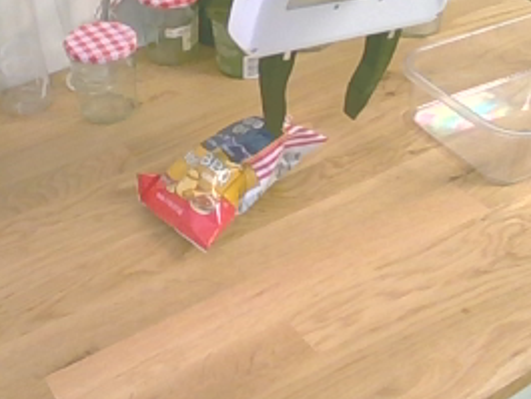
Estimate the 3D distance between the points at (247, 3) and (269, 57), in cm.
6.9
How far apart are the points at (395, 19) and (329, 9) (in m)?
0.075
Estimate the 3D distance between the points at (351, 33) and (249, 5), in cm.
10.4
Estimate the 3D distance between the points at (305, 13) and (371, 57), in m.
0.112
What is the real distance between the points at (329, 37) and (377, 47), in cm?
6.7
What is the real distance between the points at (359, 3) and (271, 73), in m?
0.090
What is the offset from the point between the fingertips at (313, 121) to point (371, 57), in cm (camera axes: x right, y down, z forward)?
4.5, -5.5, -3.3
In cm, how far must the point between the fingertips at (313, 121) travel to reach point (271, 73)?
8.8
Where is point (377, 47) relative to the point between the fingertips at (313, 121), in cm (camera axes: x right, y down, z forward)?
4.7, -6.3, -4.3
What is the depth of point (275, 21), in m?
0.601
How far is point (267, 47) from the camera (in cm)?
61.3
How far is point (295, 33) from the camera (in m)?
0.617
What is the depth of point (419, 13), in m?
0.665
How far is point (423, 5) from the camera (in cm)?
66.1
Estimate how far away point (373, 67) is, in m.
0.693
